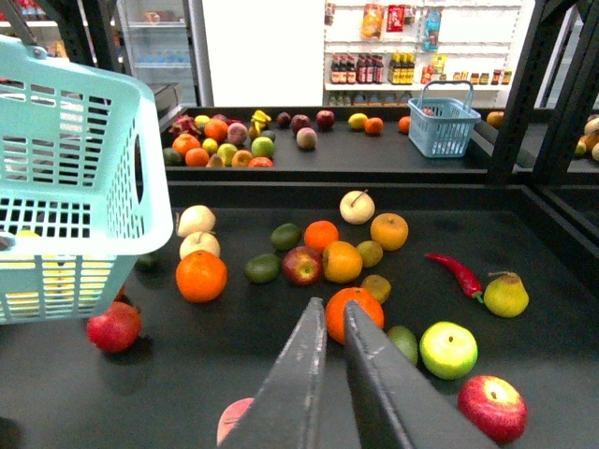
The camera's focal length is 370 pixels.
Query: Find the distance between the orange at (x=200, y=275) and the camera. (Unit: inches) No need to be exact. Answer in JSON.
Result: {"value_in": 27}
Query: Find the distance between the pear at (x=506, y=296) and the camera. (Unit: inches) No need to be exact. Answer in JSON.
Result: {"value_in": 26}
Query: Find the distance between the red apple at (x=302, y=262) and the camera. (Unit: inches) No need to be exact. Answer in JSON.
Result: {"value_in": 29}
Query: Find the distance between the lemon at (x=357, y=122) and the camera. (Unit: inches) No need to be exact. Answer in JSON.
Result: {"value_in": 65}
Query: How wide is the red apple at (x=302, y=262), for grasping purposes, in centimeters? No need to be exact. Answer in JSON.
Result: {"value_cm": 8}
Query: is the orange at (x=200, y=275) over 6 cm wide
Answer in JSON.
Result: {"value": true}
